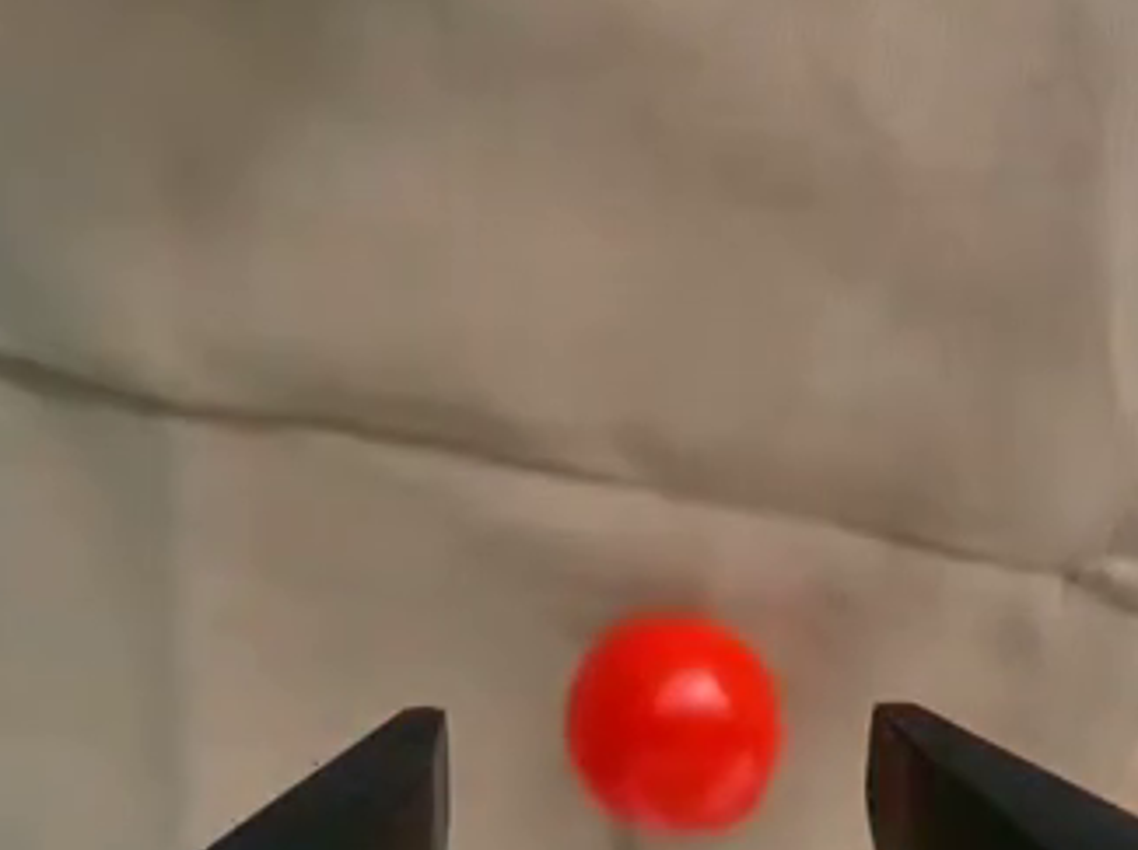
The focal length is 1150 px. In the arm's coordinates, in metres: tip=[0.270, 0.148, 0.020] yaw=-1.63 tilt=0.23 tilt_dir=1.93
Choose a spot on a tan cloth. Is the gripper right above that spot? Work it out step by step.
Tan cloth: pixel (470, 243)
Going straight down, the gripper lands at: (686, 672)
Gap right in the picture ≈ -0.028 m
Gap up in the picture ≈ 0.041 m
Picture right, in the arm's axes = (cos(yaw), sin(yaw)) = (cos(-1.63), sin(-1.63)) = (-0.059, -0.998)
Picture up, in the arm's axes = (-sin(yaw), cos(yaw)) = (0.998, -0.059)
Move = gap right · picture right + gap up · picture up = -0.028 · (-0.059, -0.998) + 0.041 · (0.998, -0.059) = (0.043, 0.026) m
New position = tip + move = (0.270, 0.148) + (0.043, 0.026) = (0.313, 0.174) m
Distance to move = √(0.043² + 0.026²) = 0.050 m
Lined up (within 0.02 m)? 0.050 ≥ 0.02, so no
